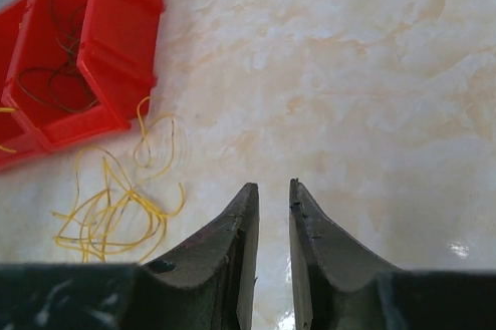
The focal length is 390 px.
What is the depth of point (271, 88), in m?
0.301
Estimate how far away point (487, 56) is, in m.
0.223
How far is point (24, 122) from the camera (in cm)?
37.5
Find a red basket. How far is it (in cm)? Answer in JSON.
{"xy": [121, 6], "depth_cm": 36.4}
